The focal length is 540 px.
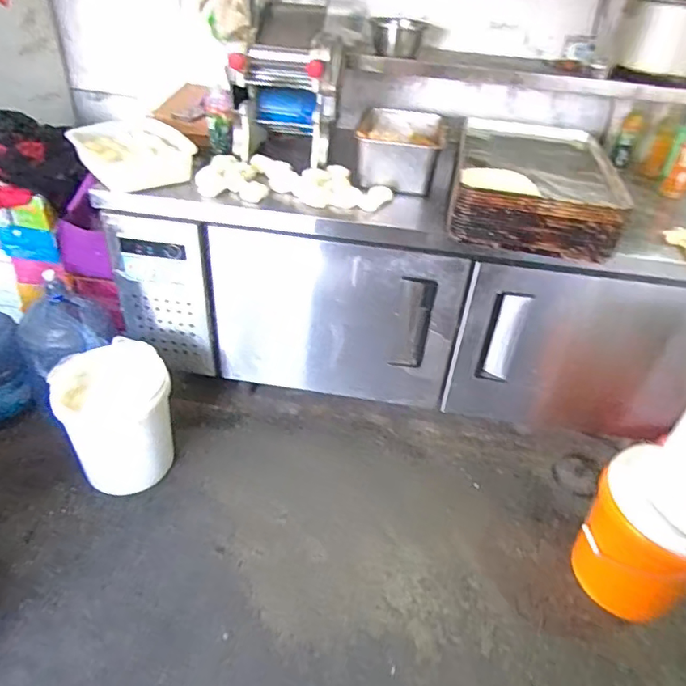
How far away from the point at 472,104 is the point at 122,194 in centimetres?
126.9

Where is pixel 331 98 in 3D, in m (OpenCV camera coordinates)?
(-0.034, -0.708, 1.551)

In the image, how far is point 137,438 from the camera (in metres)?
1.53

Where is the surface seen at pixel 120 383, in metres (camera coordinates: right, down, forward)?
(-0.633, 0.116, 1.528)

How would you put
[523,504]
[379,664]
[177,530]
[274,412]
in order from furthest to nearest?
[274,412], [523,504], [177,530], [379,664]

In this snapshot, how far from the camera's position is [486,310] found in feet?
5.10

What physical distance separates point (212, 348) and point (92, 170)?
64.3 centimetres

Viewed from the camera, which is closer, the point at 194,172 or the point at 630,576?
the point at 630,576

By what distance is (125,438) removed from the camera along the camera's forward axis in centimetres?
155.1

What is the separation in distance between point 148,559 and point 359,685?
637mm

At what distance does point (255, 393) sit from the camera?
2046mm

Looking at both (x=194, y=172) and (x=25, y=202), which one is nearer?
(x=194, y=172)

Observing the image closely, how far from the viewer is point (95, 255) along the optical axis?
1.79 m

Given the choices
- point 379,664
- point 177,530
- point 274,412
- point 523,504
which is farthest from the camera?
point 274,412

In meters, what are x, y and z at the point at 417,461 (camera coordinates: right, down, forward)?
(0.255, 0.403, 1.826)

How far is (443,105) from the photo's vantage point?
194.9 cm

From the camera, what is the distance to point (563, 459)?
189.1 centimetres

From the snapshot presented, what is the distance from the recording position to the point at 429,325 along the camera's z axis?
160.4 cm

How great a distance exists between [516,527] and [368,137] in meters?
1.24

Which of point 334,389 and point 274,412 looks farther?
point 274,412

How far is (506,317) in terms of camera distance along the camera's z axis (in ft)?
5.18

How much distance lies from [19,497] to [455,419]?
1.45 meters

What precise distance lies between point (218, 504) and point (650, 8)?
1.92 meters
